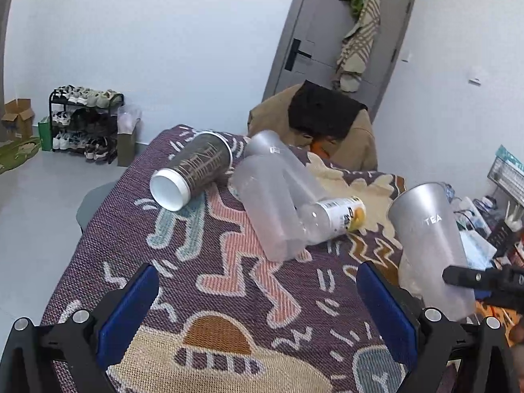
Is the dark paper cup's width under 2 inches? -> Nope
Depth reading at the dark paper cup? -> 14.5 inches
